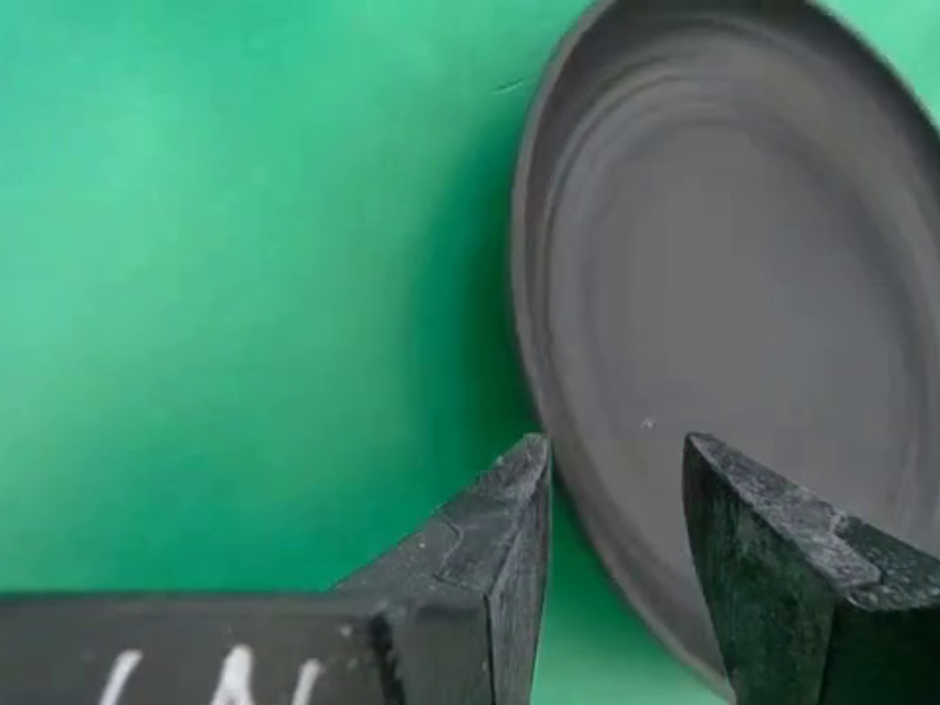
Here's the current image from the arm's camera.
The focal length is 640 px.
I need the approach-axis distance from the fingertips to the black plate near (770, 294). about 8.1 cm
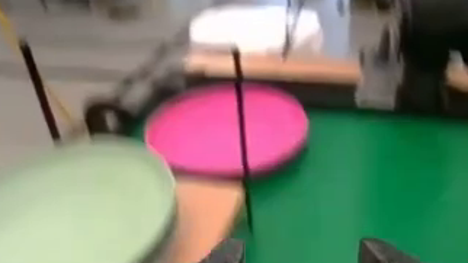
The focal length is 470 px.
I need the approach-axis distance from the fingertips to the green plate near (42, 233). about 22.8 cm
